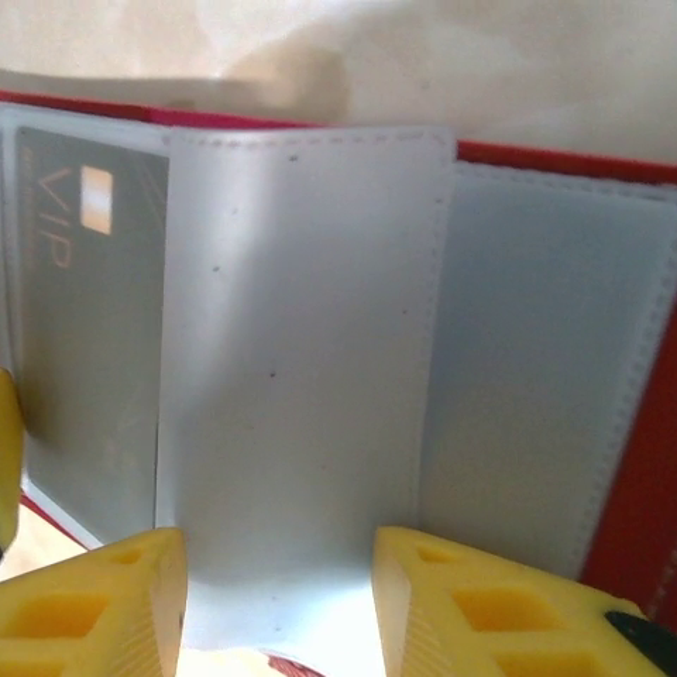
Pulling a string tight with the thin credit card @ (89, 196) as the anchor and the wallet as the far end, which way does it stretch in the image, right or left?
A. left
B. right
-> B.
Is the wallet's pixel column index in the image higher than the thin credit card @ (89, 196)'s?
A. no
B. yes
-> B.
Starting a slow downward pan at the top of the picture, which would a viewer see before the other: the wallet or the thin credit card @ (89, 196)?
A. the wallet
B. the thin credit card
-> B.
